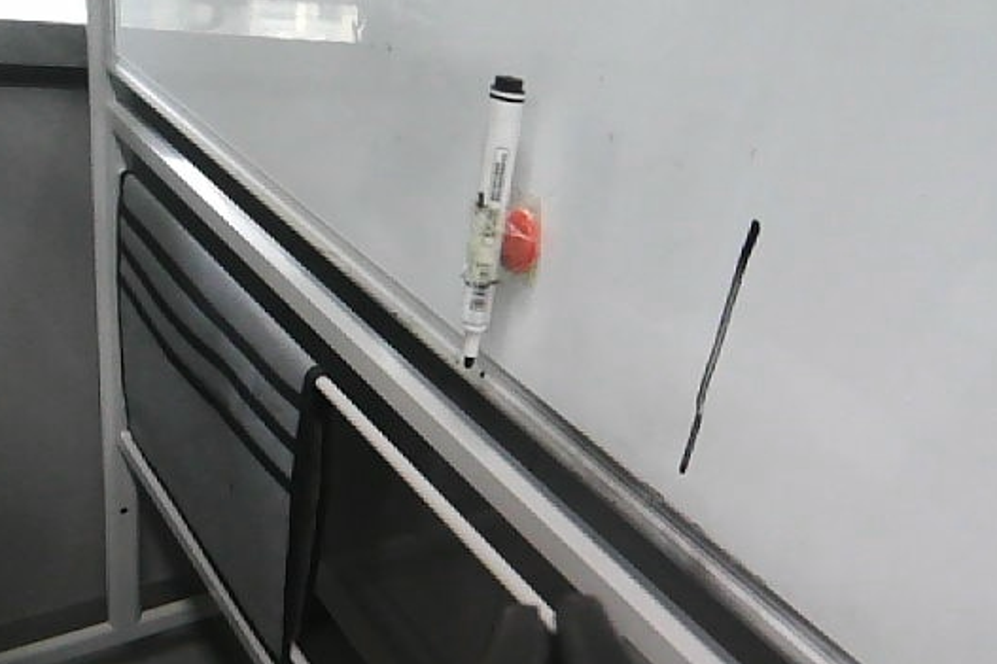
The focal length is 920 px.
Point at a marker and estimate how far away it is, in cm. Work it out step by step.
Pixel: (487, 229)
Opposite edges: (467, 368), (510, 76)
Apparent size = √((510 − 467)² + (368 − 76)²) = 295 px
Real size ≈ 13.8 cm
Depth = focal length × real size / apparent size = 920 × 13.8 / 295 = 43.0 cm
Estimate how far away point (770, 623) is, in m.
0.35
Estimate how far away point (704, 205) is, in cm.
34.7
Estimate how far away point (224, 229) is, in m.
0.71
